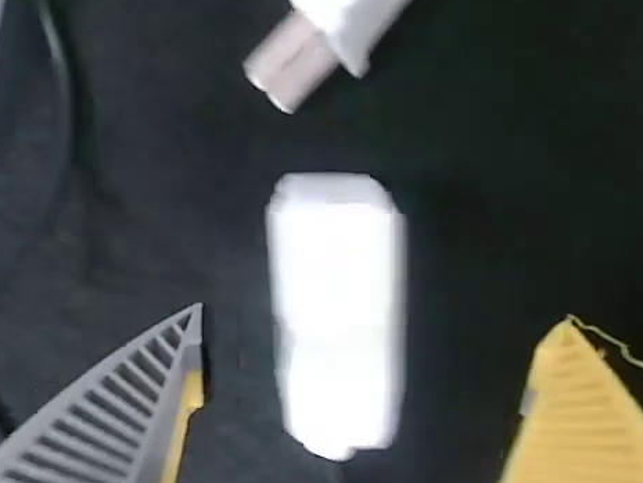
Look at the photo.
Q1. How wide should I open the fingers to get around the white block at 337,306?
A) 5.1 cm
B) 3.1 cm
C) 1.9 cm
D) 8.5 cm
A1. B

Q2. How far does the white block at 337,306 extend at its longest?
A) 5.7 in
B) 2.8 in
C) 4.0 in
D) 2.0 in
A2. B

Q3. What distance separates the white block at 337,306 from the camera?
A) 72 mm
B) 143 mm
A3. B

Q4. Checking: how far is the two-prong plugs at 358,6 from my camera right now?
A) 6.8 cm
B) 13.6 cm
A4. B

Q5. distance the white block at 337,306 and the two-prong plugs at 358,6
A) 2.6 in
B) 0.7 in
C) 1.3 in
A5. A

